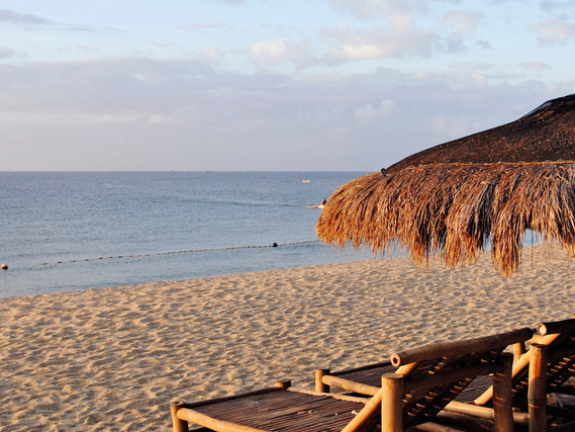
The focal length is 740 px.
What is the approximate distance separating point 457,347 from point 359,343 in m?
4.77

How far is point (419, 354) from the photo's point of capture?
3.31m

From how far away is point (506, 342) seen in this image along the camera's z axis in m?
3.61

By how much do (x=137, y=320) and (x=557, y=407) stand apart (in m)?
6.32

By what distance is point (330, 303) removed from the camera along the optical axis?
35.8ft

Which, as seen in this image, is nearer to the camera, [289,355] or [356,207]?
[356,207]

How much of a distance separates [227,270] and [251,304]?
10.7m

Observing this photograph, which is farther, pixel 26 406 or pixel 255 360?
pixel 255 360

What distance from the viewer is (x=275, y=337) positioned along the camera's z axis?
8455 mm

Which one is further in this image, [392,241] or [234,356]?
[234,356]

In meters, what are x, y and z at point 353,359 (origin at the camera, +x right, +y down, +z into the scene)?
(0.65, 1.42, 7.38)

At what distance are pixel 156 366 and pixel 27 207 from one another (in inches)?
2112

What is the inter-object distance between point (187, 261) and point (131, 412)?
1861 centimetres

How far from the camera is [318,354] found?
758 centimetres

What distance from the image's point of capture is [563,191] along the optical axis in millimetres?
3480

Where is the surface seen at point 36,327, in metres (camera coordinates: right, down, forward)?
(-3.15, 1.40, 9.39)

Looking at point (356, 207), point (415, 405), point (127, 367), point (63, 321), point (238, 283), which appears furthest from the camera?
point (238, 283)

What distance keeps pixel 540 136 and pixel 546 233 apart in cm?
75

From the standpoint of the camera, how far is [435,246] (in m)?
3.88

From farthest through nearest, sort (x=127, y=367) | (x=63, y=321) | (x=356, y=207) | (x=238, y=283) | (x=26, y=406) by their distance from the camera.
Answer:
(x=238, y=283)
(x=63, y=321)
(x=127, y=367)
(x=26, y=406)
(x=356, y=207)

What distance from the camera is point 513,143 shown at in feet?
13.0

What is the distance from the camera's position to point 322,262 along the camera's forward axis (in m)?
23.0

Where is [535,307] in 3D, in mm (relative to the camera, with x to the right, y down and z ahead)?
(3463, 1270, 10401)
